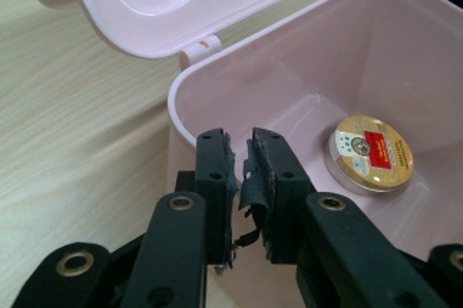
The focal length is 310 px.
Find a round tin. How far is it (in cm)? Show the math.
Location: (369, 156)
Opposite edges: (334, 131), (403, 183)
Apparent span = √((403 - 334)² + (183 - 131)²) = 86 px
Real span ≈ 6.8 cm
Depth = focal length × real span / apparent span = 310 × 6.8 / 86 = 24.5 cm
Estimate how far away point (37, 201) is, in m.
0.216
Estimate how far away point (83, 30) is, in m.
0.316
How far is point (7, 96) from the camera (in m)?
0.258
